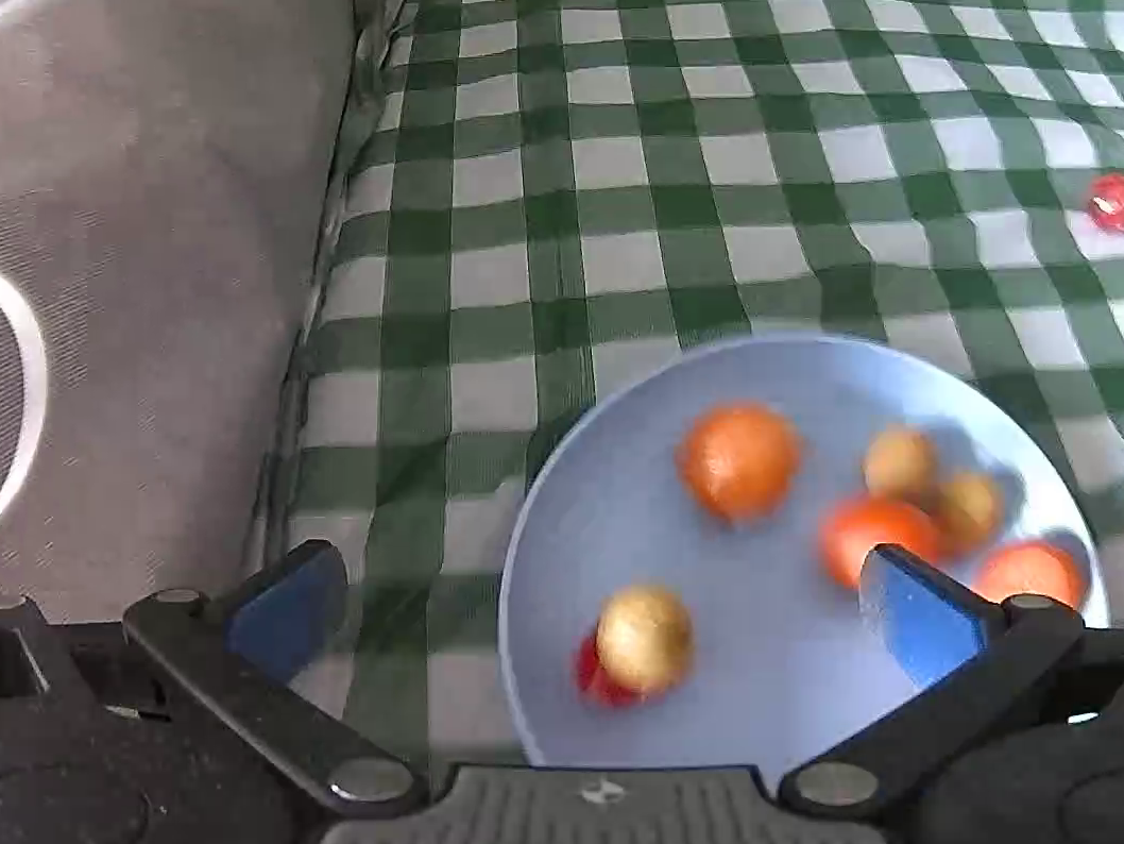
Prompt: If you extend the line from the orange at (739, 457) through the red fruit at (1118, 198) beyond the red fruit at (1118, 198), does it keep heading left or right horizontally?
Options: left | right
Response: right

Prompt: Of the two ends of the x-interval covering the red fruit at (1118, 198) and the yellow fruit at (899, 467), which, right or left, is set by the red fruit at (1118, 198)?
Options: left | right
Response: right

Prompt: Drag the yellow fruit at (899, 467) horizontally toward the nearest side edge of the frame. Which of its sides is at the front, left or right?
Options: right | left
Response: right

